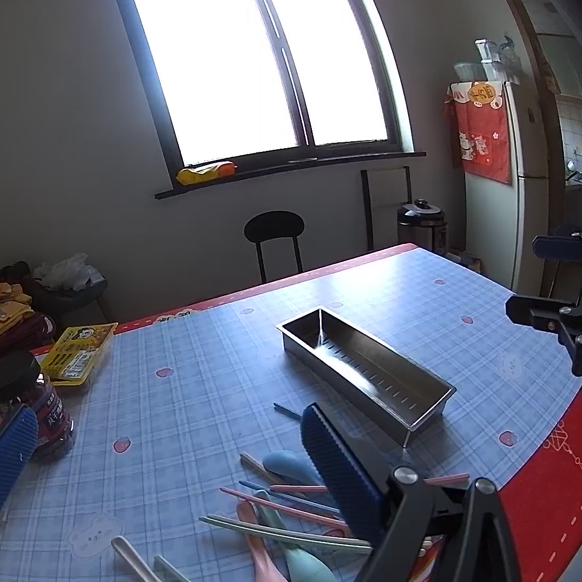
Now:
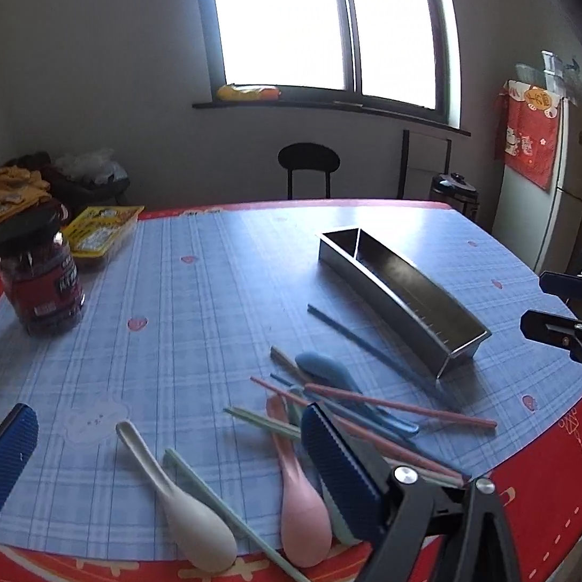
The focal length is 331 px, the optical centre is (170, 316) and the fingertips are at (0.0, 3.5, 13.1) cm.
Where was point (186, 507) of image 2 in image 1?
out of view
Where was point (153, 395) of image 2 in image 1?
[140, 510]
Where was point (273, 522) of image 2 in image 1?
out of view
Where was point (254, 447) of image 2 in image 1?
[230, 546]
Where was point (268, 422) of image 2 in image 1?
[239, 525]
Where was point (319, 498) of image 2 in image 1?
out of view
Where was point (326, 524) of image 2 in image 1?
out of view
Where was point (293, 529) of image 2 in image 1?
out of view
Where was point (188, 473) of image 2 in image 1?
[174, 573]
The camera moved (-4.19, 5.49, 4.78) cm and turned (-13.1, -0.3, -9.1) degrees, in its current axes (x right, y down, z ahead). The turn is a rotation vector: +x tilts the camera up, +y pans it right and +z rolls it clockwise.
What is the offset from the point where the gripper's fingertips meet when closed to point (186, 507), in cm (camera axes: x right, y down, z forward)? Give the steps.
Same point in image 1: out of view, so can't triangulate
Estimated depth ≈ 20.8 cm
Right of the camera ≈ 1.2 cm
Down from the camera ≈ 13.7 cm
From the fingertips = (right, down, depth) - fingertips = (1.2, 13.7, 20.8) - (0.0, 3.5, 13.1) = (1.2, 10.2, 7.7) cm
Would closing now pinch that exact spot? no
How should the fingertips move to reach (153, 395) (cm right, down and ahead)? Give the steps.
Same point in image 1: (140, 510)
Lens distortion: too large to triangulate
Estimated depth ≈ 31.2 cm
Right of the camera ≈ -1.6 cm
Down from the camera ≈ 7.6 cm
From the fingertips = (right, down, depth) - fingertips = (-1.6, 7.6, 31.2) - (0.0, 3.5, 13.1) = (-1.6, 4.1, 18.1) cm
Would closing now pinch that exact spot? no
